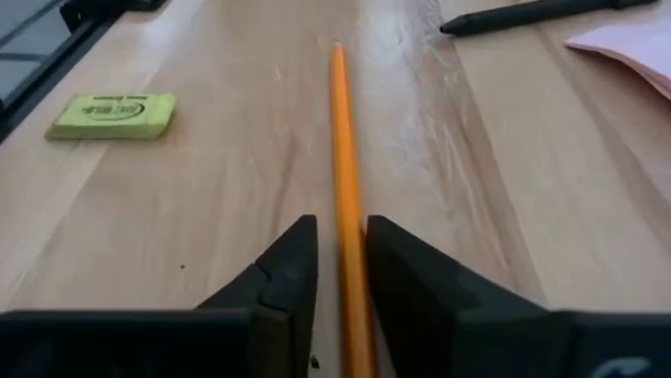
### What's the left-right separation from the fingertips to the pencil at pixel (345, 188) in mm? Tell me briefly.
Probably 2 millimetres to the right.

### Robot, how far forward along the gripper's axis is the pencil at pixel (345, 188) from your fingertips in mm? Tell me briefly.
Estimated 13 millimetres.

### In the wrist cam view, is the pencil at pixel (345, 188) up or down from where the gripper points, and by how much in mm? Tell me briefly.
Shift 8 millimetres up to line up.

